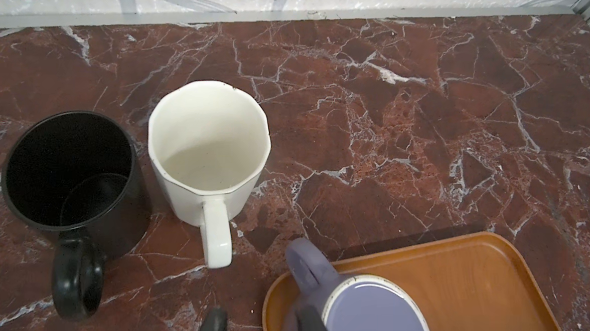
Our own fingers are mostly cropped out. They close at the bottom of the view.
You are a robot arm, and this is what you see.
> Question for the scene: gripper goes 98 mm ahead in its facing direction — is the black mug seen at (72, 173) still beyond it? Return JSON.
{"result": true}
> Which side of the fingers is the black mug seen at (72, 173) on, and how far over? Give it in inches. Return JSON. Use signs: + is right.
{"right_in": -6.3}
